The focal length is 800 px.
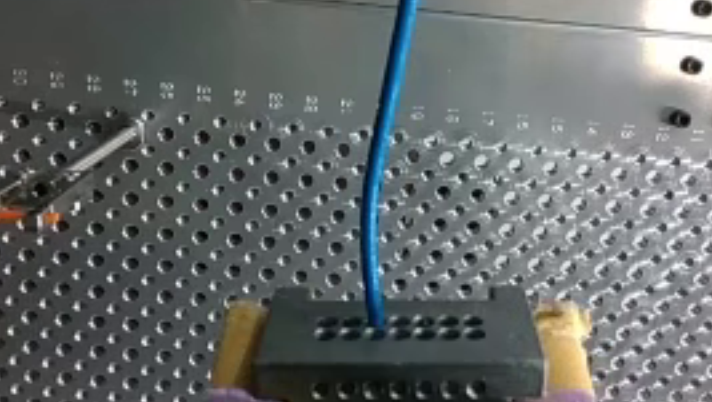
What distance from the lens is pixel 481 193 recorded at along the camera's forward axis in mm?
468

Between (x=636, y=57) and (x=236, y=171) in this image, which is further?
(x=236, y=171)

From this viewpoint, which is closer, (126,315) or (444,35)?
(444,35)

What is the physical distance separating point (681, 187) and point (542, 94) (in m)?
0.099

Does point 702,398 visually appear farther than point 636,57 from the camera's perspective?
Yes

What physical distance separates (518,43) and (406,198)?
0.107 meters

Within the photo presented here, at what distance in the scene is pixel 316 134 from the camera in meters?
0.456

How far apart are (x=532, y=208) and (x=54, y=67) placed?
27.9 centimetres

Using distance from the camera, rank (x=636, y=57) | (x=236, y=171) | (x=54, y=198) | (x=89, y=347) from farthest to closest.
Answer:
(x=89, y=347), (x=236, y=171), (x=636, y=57), (x=54, y=198)

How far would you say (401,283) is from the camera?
19.08 inches

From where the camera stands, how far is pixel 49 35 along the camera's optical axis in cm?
44.5

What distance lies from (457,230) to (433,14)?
12.5 cm

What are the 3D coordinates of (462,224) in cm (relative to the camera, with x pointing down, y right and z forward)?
(1.4, 6.3, 46.9)

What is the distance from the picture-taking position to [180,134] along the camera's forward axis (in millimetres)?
458

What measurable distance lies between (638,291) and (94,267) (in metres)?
0.326

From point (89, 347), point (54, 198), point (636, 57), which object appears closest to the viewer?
point (54, 198)

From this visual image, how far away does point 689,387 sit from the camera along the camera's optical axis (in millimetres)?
496

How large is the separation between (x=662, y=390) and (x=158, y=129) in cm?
34.5

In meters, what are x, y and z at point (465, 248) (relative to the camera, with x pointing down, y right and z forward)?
(0.029, 0.065, 0.473)

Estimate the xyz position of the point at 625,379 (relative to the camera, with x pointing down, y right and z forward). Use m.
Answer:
(0.112, 0.169, 0.495)

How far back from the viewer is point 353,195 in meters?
0.465

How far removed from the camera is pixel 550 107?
0.447m

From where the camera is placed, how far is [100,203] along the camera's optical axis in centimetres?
47.2
